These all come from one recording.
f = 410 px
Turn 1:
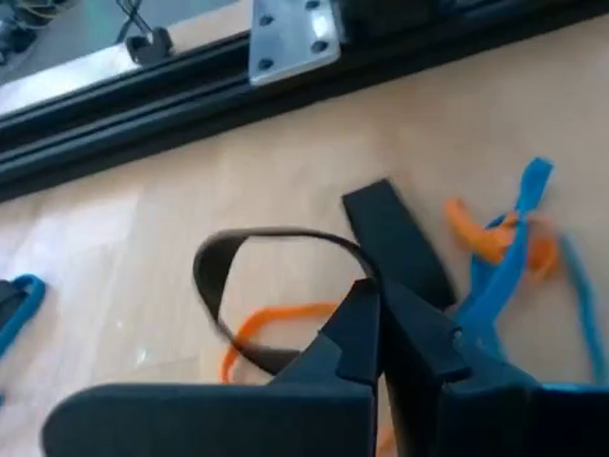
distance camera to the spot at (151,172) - 23.6 cm
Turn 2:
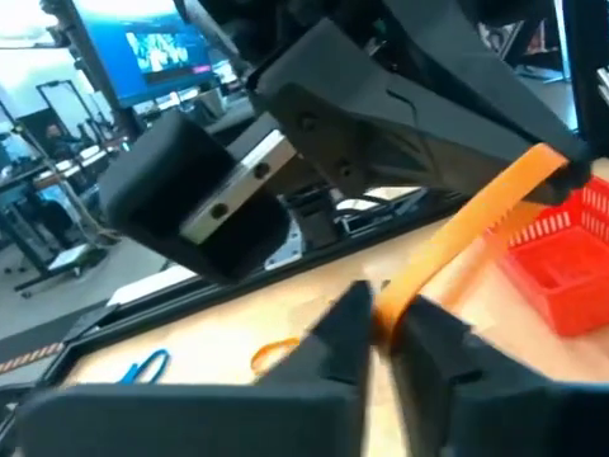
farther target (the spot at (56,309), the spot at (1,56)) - The spot at (1,56)
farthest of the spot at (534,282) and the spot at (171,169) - The spot at (534,282)
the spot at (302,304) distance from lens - 45.8 cm
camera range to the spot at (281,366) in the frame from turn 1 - 13.8 cm
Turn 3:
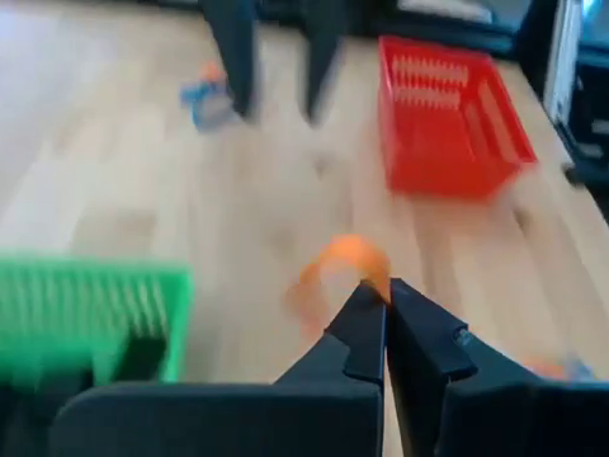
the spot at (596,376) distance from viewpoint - 24.9 cm
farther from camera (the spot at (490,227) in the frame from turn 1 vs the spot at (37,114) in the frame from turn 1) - The spot at (37,114) in the frame from turn 1
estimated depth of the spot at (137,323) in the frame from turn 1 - 17.3 cm
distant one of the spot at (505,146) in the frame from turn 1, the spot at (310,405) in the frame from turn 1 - The spot at (505,146) in the frame from turn 1
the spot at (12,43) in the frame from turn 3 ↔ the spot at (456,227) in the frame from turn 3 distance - 42.1 cm
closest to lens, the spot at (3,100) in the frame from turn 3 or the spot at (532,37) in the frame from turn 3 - The spot at (3,100) in the frame from turn 3
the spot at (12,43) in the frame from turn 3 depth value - 39.2 cm
